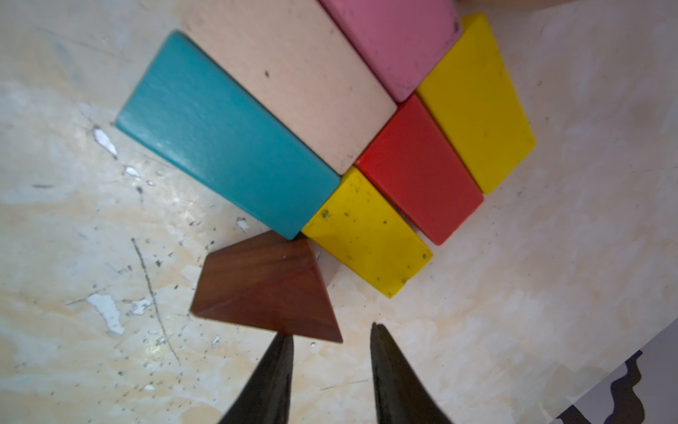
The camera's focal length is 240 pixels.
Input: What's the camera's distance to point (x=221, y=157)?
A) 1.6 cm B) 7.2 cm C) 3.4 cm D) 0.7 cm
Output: B
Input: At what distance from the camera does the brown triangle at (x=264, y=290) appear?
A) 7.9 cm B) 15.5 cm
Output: A
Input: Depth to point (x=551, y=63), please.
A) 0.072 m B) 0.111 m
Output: B
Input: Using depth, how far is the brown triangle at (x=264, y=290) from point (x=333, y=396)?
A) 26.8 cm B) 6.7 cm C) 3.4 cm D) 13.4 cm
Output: D
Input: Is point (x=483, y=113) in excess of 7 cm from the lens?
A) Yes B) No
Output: A
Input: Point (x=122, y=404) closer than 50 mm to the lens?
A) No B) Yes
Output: A
